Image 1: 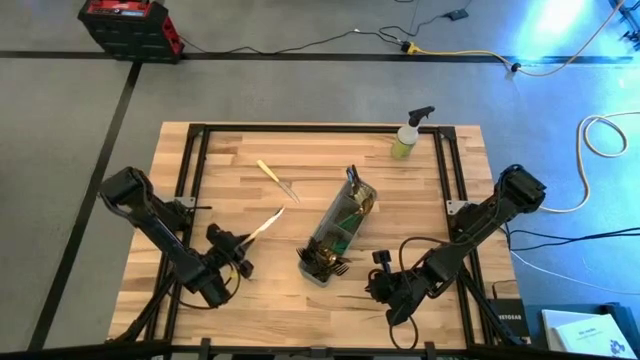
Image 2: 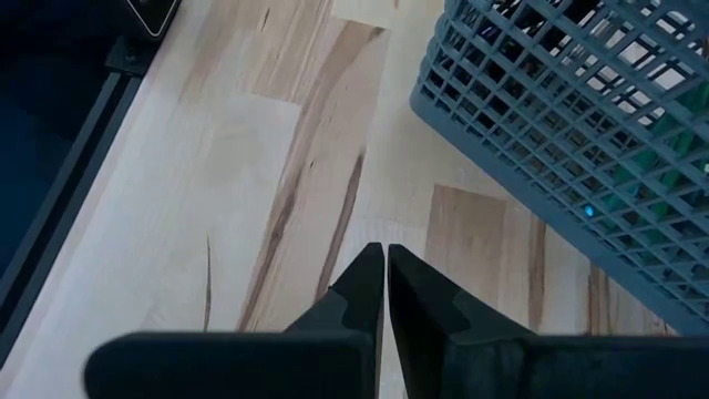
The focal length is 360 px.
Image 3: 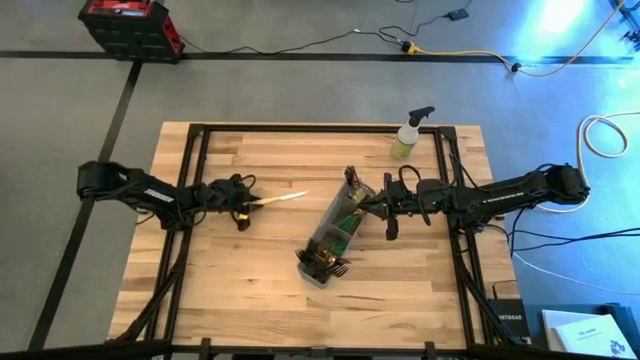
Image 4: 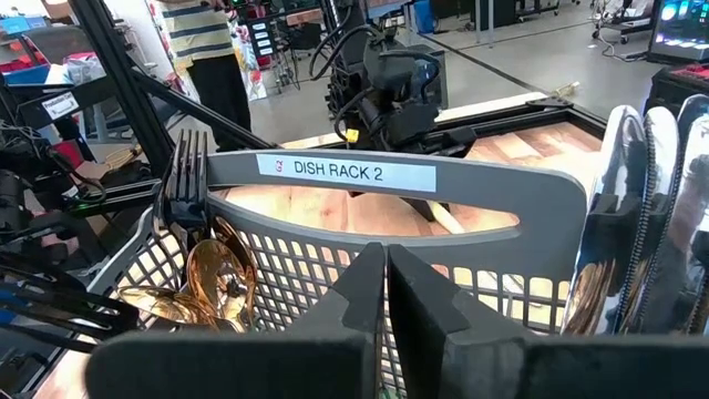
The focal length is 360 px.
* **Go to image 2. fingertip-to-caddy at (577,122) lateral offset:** right by 8.2 centimeters
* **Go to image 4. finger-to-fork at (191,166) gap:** 16.0 centimeters
